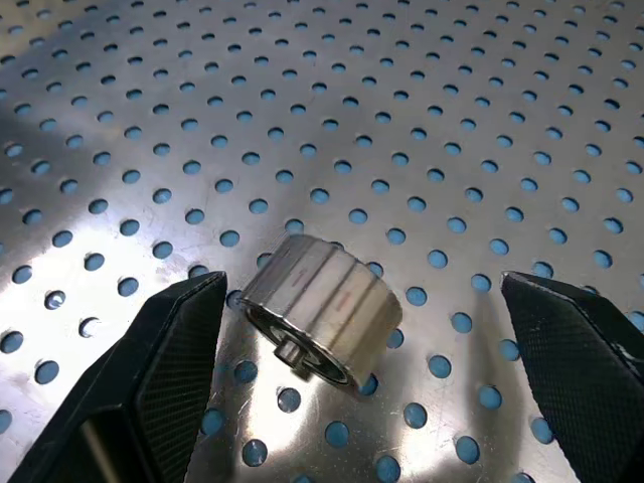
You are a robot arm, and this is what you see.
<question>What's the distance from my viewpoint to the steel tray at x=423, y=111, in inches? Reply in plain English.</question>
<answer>The depth of the steel tray at x=423, y=111 is 6.3 in.</answer>
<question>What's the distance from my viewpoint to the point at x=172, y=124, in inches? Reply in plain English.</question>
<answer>The depth of the point at x=172, y=124 is 6.0 in.</answer>
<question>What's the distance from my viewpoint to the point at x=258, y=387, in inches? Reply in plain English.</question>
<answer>The depth of the point at x=258, y=387 is 4.3 in.</answer>
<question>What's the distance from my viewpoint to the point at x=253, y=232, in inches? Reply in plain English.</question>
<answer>The depth of the point at x=253, y=232 is 5.1 in.</answer>
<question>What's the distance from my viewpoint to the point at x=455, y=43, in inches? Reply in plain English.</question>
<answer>The depth of the point at x=455, y=43 is 7.1 in.</answer>
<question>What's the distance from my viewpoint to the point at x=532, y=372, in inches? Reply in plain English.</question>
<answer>The depth of the point at x=532, y=372 is 3.4 in.</answer>
